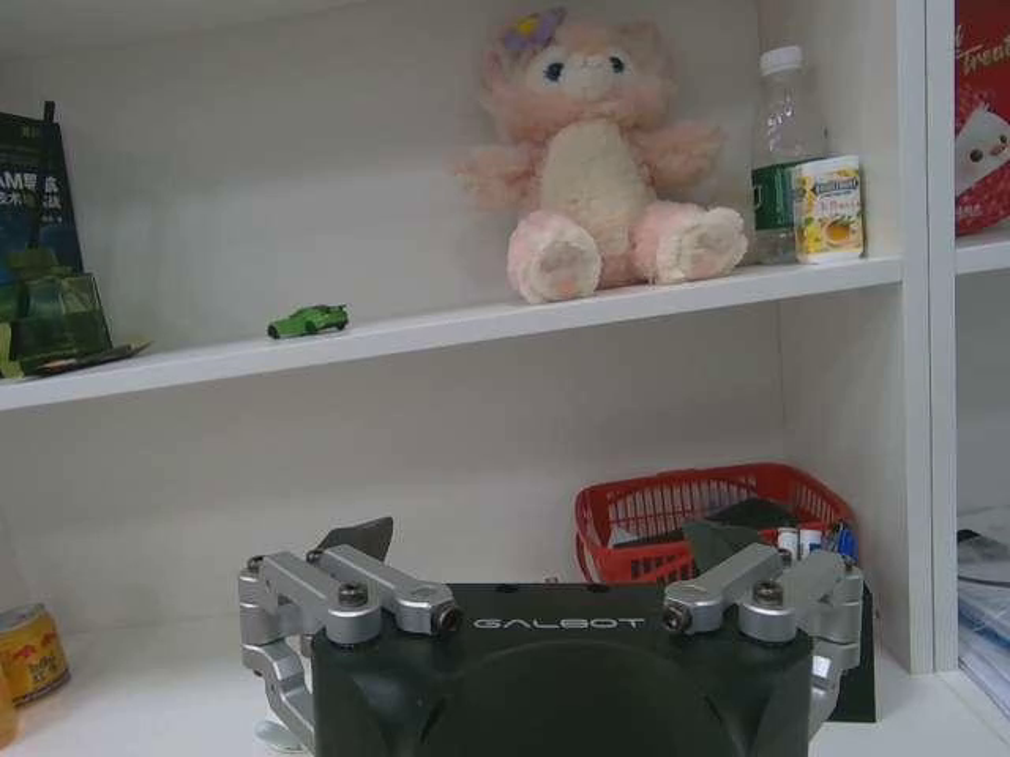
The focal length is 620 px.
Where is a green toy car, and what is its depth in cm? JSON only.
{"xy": [306, 322], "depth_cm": 54.1}
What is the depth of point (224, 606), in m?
0.78
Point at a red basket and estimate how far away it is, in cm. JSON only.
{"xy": [654, 505], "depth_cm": 73.1}
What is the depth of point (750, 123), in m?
0.65
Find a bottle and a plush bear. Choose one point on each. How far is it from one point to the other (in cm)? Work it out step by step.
Bottle: pixel (791, 134), depth ≈ 52.5 cm
Plush bear: pixel (576, 93), depth ≈ 55.2 cm
Offset across the image ≈ 18.6 cm
Depth offset = 55.2 - 52.5 = 2.7 cm
Total distance = sqrt(offset across the image^2 + depth offset^2) = sqrt(18.6^2 + 2.7^2) = 18.8 cm
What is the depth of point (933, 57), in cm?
42.3
